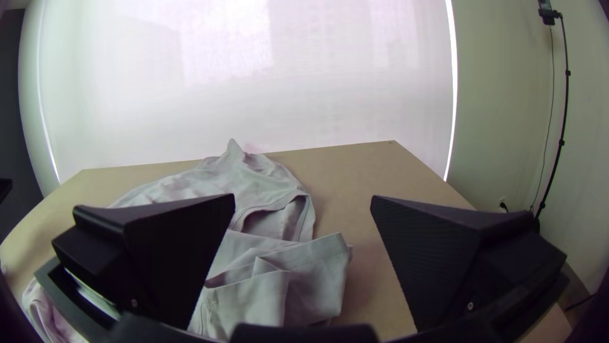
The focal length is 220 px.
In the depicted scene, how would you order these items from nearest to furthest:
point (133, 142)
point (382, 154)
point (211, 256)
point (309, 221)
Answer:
point (211, 256) < point (309, 221) < point (382, 154) < point (133, 142)

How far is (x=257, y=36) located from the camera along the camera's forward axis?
1.664 ft

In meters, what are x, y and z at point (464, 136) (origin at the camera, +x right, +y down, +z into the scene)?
(0.557, -0.028, 0.607)

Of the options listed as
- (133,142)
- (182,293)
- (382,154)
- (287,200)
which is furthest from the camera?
(133,142)

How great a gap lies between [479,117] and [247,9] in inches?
29.97

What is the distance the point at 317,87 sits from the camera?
559mm

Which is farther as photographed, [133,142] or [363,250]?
[133,142]

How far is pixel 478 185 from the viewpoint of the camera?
55.8cm

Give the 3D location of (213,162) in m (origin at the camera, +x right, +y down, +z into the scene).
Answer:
(-0.233, 0.045, 0.532)

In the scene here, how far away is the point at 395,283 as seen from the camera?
6.93 inches

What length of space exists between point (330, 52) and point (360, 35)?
100 millimetres

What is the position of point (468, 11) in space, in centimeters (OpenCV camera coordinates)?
(52.0, -42.0, 43.8)

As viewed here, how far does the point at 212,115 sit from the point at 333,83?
338mm

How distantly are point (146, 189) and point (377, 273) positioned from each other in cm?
45.8

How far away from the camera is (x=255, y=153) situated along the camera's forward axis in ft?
1.959

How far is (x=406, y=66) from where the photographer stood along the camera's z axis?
0.555m

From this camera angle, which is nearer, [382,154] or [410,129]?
[382,154]

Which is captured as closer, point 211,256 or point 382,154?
point 211,256

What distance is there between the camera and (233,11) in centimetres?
47.9

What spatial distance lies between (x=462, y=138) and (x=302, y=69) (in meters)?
0.589

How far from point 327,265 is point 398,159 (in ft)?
1.172

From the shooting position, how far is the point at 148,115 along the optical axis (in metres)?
0.542

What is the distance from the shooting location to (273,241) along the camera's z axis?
19.9cm
